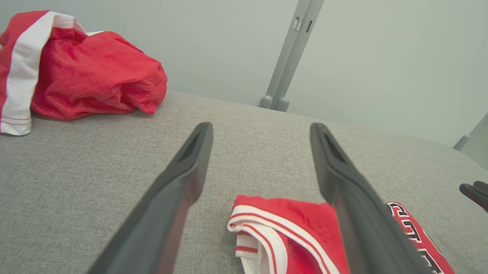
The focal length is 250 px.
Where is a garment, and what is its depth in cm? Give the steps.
Location: (60, 73)
Edge pixels: (55, 12), (73, 118)
Apparent size = √((73 − 55)² + (118 − 12)²) = 108 px
Physical size ≈ 12.3 cm
Depth = focal length × physical size / apparent size = 250 × 12.3 / 108 = 28.5 cm
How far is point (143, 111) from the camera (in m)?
0.32
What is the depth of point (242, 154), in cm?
31.9
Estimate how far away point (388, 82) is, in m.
0.85
